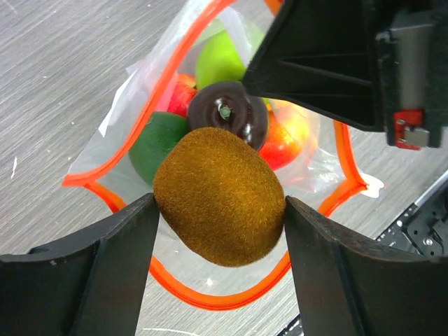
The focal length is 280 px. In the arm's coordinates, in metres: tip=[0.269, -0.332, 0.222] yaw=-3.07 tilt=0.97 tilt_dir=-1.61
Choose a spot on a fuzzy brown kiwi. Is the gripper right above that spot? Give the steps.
Fuzzy brown kiwi: pixel (221, 196)
Spot straight below the gripper: (220, 200)
Offset right in the image ≈ -0.003 m
Offset up in the image ≈ 0.003 m
Image right, in the arm's axes = (cos(yaw), sin(yaw)) = (cos(-3.07), sin(-3.07)) = (-0.997, -0.072)
Image up, in the arm's axes = (-sin(yaw), cos(yaw)) = (0.072, -0.997)
Move = offset right · image right + offset up · image up = -0.003 · (-0.997, -0.072) + 0.003 · (0.072, -0.997) = (0.003, -0.003) m
Target = tip + move = (0.269, -0.332) + (0.003, -0.003) = (0.272, -0.335) m
Distance to move = √(0.003² + (-0.003)²) = 0.004 m
Lined up (within 0.02 m)? 0.004 < 0.02, so yes
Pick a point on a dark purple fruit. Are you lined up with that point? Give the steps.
Dark purple fruit: pixel (232, 111)
Spot straight below the gripper: (220, 200)
Offset right in the image ≈ 0.014 m
Offset up in the image ≈ 0.062 m
Image right, in the arm's axes = (cos(yaw), sin(yaw)) = (cos(-3.07), sin(-3.07)) = (-0.997, -0.072)
Image up, in the arm's axes = (-sin(yaw), cos(yaw)) = (0.072, -0.997)
Move = offset right · image right + offset up · image up = 0.014 · (-0.997, -0.072) + 0.062 · (0.072, -0.997) = (-0.009, -0.063) m
Target = tip + move = (0.269, -0.332) + (-0.009, -0.063) = (0.260, -0.395) m
Distance to move = √((-0.009)² + (-0.063)²) = 0.064 m
Lined up (within 0.02 m)? 0.064 ≥ 0.02, so no
